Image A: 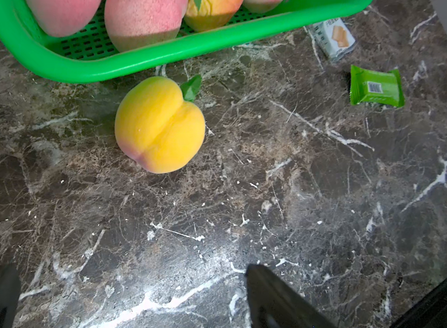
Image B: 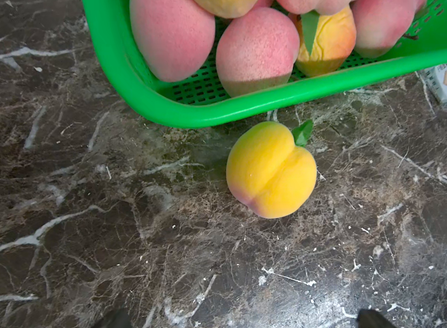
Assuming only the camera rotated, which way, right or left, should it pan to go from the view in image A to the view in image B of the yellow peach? left
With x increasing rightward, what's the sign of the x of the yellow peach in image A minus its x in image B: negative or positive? negative
